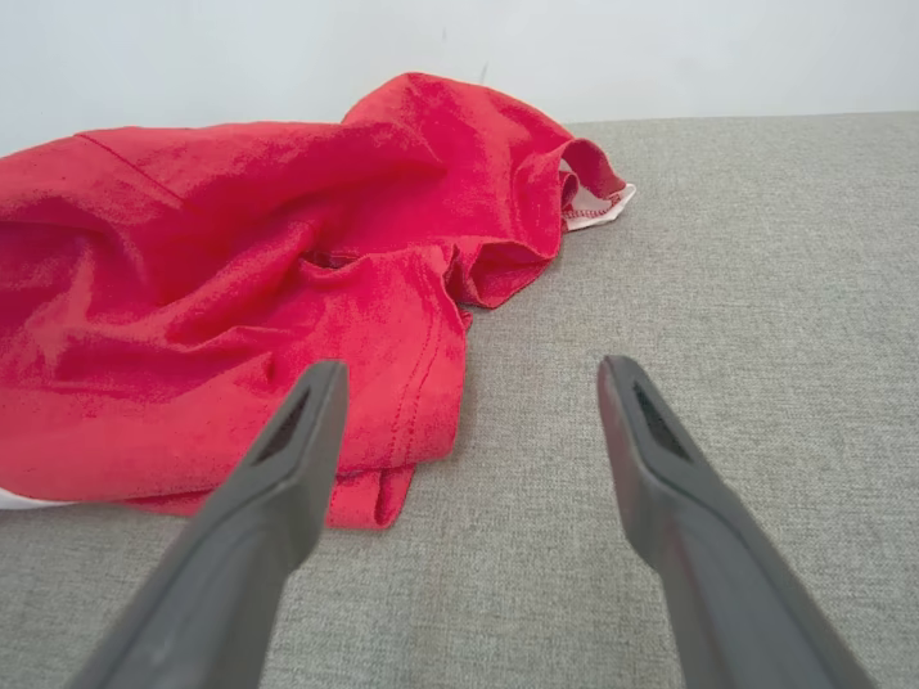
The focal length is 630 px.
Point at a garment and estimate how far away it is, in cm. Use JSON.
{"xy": [50, 348], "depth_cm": 22.9}
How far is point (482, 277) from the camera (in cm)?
25.2
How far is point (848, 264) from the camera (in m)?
0.253
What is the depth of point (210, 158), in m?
0.225
